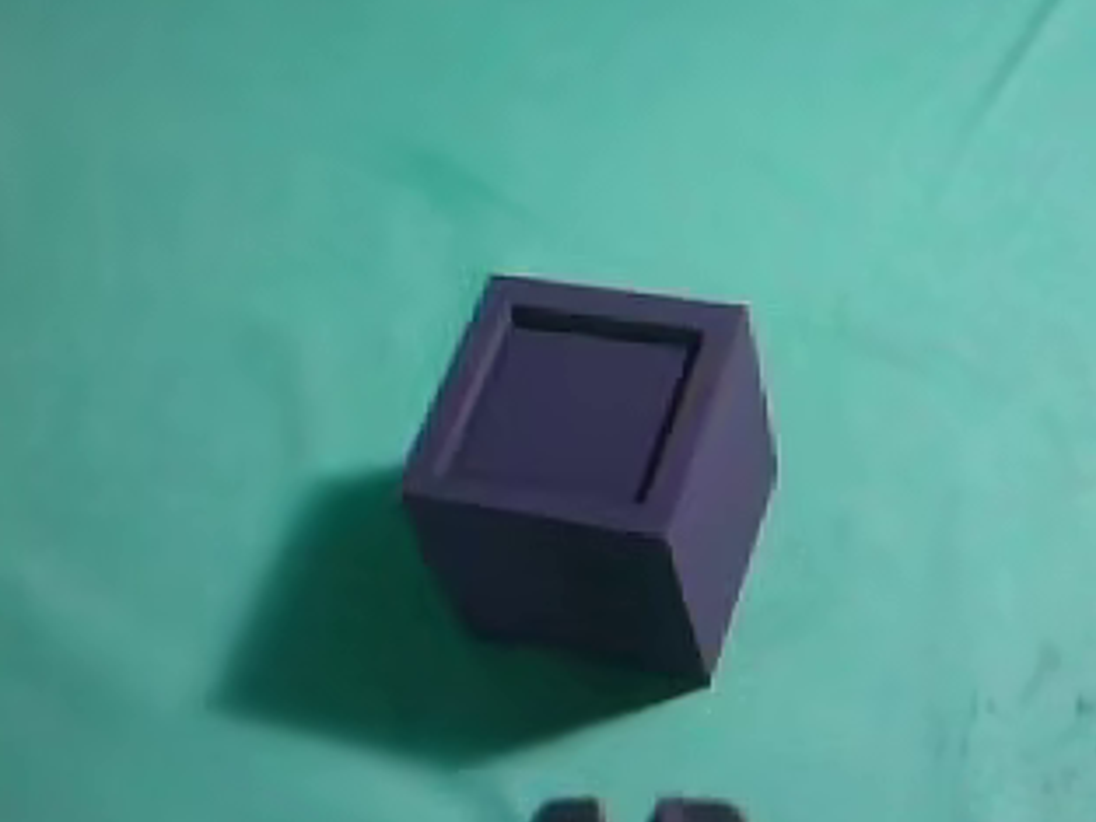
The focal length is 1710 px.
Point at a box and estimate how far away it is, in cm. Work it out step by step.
Position in the image: (576, 568)
Edges: (544, 646), (638, 295)
Size in pixels = √((638 − 544)² + (646 − 295)²) = 363 px
Physical size ≈ 11.1 cm
Depth = focal length × physical size ÷ size in pixels = 1710 × 11.1 ÷ 363 = 52.3 cm
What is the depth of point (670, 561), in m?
0.460
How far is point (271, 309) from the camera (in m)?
0.645
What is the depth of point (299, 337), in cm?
63.4
